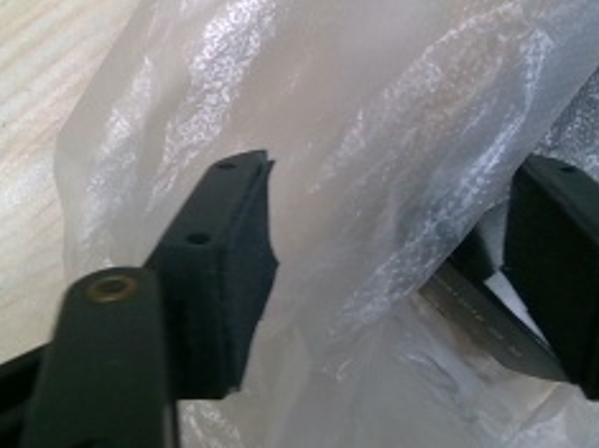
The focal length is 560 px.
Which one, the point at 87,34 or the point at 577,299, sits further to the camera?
the point at 87,34

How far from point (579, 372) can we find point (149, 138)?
4.79 inches

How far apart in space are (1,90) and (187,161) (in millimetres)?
54

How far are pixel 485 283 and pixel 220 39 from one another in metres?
0.102

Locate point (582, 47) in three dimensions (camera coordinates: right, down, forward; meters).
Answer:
(0.063, -0.039, 0.116)

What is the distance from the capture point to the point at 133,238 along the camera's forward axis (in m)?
0.153

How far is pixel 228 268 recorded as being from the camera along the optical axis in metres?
0.079

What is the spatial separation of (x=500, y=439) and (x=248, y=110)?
0.372 feet

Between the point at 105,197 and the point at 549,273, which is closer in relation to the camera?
the point at 549,273

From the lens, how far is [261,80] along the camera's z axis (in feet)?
0.514

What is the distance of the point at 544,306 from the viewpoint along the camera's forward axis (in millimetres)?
89

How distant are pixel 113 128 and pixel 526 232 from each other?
0.372 ft

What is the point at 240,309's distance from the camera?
0.277 feet

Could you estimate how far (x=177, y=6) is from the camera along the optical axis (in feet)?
0.524

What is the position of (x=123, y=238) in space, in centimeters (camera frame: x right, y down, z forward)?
(-4.7, 0.4, 15.3)

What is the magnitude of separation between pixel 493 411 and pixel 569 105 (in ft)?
0.285

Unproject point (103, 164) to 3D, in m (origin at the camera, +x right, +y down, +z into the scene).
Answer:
(-0.053, -0.016, 0.155)

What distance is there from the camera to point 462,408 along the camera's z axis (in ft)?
0.491

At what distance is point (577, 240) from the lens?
3.08 inches

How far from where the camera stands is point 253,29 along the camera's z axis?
159mm
